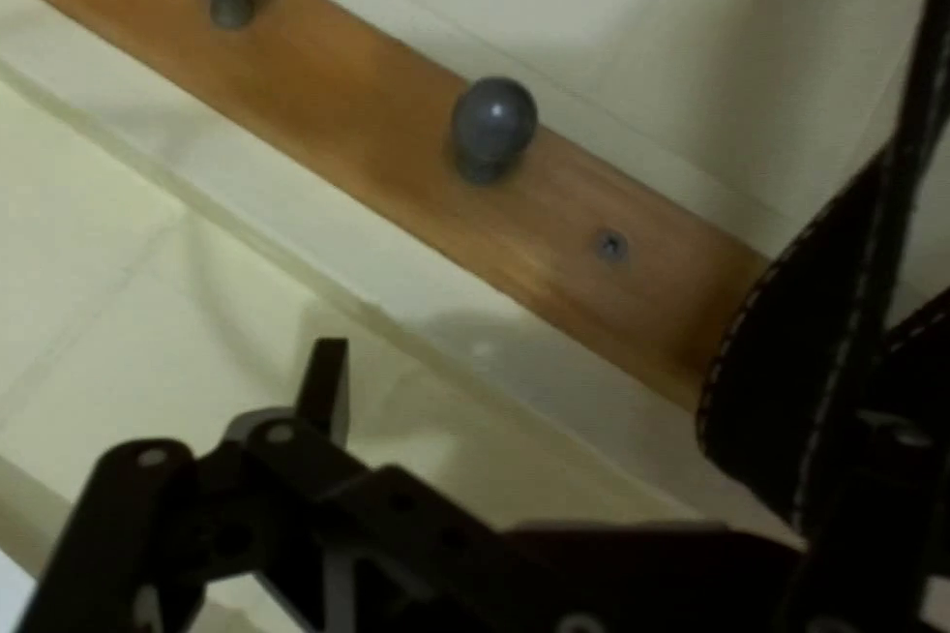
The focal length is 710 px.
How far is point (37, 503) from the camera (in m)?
0.19
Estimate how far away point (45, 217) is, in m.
0.21
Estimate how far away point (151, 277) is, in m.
0.21
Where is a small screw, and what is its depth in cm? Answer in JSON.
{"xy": [152, 457], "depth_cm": 10.6}
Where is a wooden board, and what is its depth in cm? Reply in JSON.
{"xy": [307, 76], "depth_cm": 19.4}
